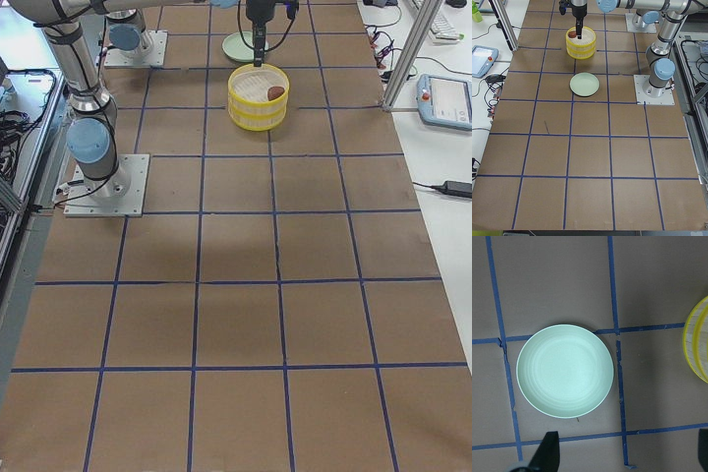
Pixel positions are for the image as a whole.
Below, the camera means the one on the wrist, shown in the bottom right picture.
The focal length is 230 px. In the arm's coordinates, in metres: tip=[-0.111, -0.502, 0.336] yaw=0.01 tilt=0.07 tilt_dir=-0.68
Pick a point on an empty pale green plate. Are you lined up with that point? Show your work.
Empty pale green plate: pixel (565, 370)
Going straight down, the gripper lands at: (607, 358)
Gap right in the picture ≈ -0.091 m
Gap up in the picture ≈ -0.025 m
Picture right, in the arm's axes = (cos(yaw), sin(yaw)) = (cos(0.01), sin(0.01)) = (1.000, 0.010)
Picture up, in the arm's axes = (-sin(yaw), cos(yaw)) = (-0.010, 1.000)
Move = gap right · picture right + gap up · picture up = -0.091 · (1.000, 0.010) + (-0.025) · (-0.010, 1.000) = (-0.091, -0.026) m
Target = tip + move = (-0.111, -0.502) + (-0.091, -0.026) = (-0.202, -0.528) m
Length of the move = √((-0.091)² + (-0.026)²) = 0.095 m
Lined up (within 0.02 m)? 0.095 ≥ 0.02, so no
